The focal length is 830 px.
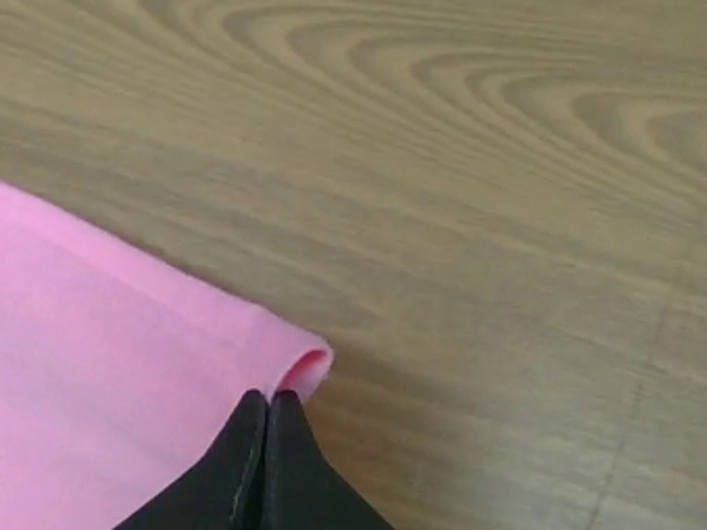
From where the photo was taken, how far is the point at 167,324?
0.771ft

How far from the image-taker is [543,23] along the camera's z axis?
0.252m

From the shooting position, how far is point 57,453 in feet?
0.732

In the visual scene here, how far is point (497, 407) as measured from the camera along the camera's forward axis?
0.745ft

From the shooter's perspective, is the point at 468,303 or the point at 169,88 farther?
the point at 169,88

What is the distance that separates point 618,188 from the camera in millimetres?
239

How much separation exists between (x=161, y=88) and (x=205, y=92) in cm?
1.4

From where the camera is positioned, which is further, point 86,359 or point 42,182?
point 42,182

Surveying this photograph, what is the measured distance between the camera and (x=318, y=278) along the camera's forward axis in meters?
0.239

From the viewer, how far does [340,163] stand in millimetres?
247

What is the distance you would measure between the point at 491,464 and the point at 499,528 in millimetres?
17

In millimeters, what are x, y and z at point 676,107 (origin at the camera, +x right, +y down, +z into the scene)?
(92, -45, 243)

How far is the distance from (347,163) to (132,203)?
2.61 inches

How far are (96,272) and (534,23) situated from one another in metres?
0.150

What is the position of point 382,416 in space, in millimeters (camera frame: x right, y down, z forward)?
(8, 42, 229)

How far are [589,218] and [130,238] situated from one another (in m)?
0.134

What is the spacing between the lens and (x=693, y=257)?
0.233m

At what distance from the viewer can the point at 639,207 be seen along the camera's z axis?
0.237 metres

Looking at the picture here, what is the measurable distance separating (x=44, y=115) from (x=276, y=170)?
0.078 meters

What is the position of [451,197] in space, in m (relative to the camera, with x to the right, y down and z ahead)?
(0.028, -0.019, 0.242)
